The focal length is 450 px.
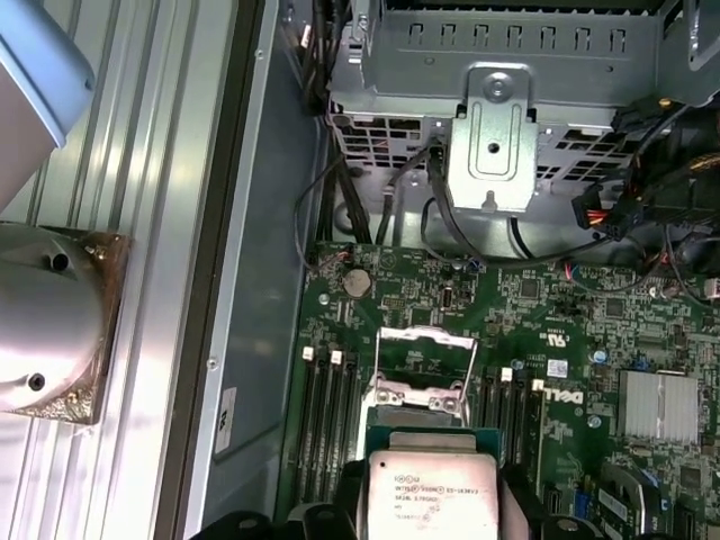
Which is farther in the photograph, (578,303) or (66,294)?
(66,294)

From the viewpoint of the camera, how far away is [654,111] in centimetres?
23.0

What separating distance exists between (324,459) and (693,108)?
307 mm

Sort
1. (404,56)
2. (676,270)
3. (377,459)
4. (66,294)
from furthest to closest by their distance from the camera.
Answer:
1. (66,294)
2. (676,270)
3. (404,56)
4. (377,459)

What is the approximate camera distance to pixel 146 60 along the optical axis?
0.400 meters

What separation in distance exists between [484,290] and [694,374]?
0.488 feet

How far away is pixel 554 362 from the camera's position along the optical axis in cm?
30.7

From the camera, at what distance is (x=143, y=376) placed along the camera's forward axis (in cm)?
36.4

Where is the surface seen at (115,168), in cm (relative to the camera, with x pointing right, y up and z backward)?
(-21.4, 9.7, -39.0)

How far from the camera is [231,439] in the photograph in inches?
8.94

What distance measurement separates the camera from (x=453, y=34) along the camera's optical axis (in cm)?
25.9

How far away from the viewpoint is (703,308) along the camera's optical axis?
0.987 feet

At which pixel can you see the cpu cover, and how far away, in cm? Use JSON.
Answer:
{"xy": [419, 372], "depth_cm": 31.7}

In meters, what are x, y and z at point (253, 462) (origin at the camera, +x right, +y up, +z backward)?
(-0.062, -0.109, -0.263)

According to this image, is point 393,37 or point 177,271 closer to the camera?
point 393,37

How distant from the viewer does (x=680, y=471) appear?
29.1 cm

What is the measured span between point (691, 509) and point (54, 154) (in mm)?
569

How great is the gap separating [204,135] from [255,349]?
22.3 cm
